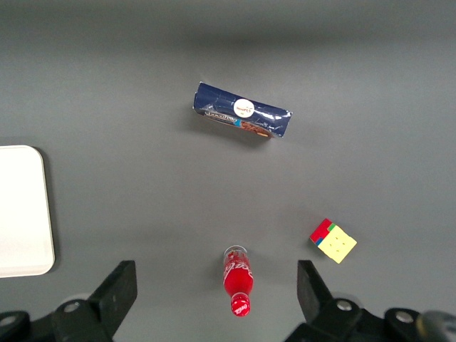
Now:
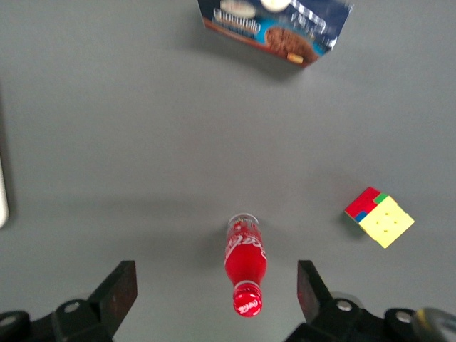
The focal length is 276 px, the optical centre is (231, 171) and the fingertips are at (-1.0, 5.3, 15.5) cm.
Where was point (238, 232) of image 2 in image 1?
[231, 260]
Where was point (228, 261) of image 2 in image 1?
[226, 281]
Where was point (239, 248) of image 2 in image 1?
[233, 271]
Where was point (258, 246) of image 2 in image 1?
[246, 269]
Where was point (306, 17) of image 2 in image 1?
[265, 119]
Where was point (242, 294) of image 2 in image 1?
[237, 301]
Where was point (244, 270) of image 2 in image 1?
[237, 286]
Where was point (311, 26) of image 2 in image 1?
[268, 124]
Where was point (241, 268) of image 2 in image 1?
[235, 285]
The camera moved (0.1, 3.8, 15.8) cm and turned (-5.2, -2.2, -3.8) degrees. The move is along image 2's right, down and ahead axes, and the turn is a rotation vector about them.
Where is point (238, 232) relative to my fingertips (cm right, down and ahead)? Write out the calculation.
Same point in image 1: (231, 260)
Lens distortion: small
With the camera's turn undone = (231, 260) rotated by (5.2, 2.2, 3.8) degrees = (237, 233)
Disparity in x = 237 - 238 = -1 px, too small to triangulate
Depth by eye ≈ 37.6 cm
Right of the camera = (x - centre x) · depth / focal length = (238 - 231) · 37.6 / 276 = 1.0 cm
Down from the camera = (y - centre y) · depth / focal length = (232 - 171) · 37.6 / 276 = 8.3 cm
Offset = (right, down, depth) - fingertips = (1.0, 8.3, 37.6) - (-1.0, 5.3, 15.5) = (2.0, 3.0, 22.1) cm
Is that point where the fingertips would close? no
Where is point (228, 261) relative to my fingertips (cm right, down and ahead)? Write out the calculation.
Same point in image 1: (226, 281)
Lens distortion: small
With the camera's turn undone = (226, 281) rotated by (5.2, 2.2, 3.8) degrees = (230, 253)
Disparity in y = 253 - 261 = -8 px, too small to triangulate
Depth by eye ≈ 32.6 cm
Right of the camera ≈ -0.4 cm
Down from the camera ≈ 10.8 cm
Offset = (right, down, depth) - fingertips = (-0.4, 10.8, 32.6) - (-1.0, 5.3, 15.5) = (0.6, 5.5, 17.1) cm
Is that point where the fingertips would close? no
